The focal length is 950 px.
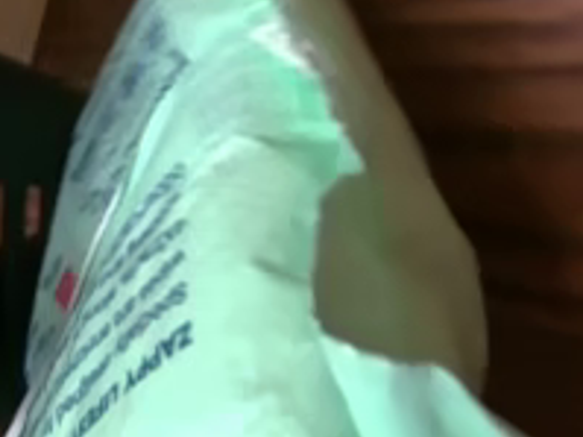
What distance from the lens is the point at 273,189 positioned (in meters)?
0.077

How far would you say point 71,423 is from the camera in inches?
3.09

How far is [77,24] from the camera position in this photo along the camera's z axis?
0.149 meters

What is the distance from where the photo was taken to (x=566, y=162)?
0.330 ft

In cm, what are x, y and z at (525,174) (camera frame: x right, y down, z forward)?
(2.3, -0.4, 10.3)

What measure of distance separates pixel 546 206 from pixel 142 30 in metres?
0.044

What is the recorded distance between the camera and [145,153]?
88 millimetres

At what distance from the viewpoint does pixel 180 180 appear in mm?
81

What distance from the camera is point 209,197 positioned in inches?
3.06

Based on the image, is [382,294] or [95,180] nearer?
[382,294]

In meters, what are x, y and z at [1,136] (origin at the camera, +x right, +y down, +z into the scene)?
(-0.031, -0.009, 0.097)

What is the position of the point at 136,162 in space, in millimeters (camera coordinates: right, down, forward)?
(-15, -5, 89)

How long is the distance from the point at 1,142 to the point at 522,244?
5.5 centimetres

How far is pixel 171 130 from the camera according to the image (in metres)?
0.086

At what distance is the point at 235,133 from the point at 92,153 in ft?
0.077

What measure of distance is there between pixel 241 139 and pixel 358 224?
1.2 cm

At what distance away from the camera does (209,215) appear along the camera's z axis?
3.02 inches

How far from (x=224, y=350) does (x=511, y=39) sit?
0.165ft
